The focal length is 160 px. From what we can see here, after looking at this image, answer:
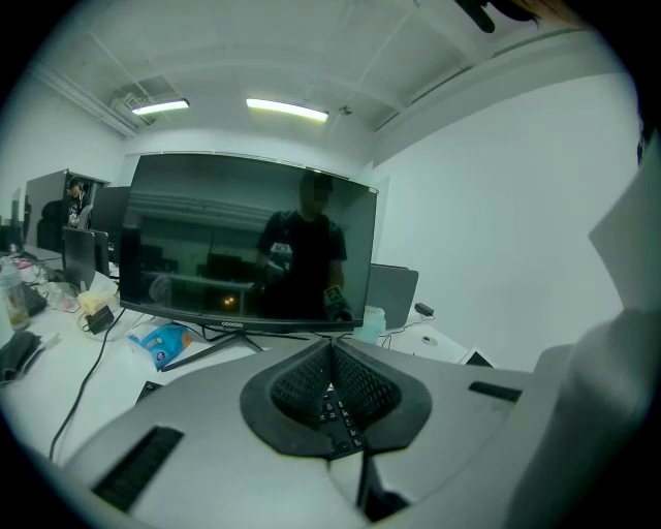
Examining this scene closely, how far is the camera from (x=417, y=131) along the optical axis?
1902 mm

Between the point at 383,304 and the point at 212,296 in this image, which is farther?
the point at 383,304

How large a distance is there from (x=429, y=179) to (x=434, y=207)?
1.259 feet

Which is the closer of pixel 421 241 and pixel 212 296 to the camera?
pixel 212 296

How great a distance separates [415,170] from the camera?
5.695 ft

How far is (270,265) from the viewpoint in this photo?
321mm

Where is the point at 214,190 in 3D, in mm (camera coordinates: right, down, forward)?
(-252, -158, 275)

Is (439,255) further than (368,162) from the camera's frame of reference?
No

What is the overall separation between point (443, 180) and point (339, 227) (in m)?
1.750

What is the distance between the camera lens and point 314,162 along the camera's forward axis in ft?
9.060

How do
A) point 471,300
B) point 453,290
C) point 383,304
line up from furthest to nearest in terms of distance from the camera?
point 453,290
point 471,300
point 383,304

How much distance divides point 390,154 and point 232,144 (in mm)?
2995

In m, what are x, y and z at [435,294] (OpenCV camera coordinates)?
(1.048, 0.319, 1.377)

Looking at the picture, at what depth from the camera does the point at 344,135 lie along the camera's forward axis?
2786mm

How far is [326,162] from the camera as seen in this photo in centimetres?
282.6

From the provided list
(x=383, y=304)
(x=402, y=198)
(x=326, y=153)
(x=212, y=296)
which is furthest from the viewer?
(x=326, y=153)

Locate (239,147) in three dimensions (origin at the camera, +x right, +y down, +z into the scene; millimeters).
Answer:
(-1698, -2159, 2261)

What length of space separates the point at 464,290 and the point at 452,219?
68.3 centimetres

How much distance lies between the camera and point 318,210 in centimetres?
34.6

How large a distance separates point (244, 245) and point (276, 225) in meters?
0.080

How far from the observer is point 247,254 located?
30.6cm

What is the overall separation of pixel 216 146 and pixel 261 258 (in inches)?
135.79

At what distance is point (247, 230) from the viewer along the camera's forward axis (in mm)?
304
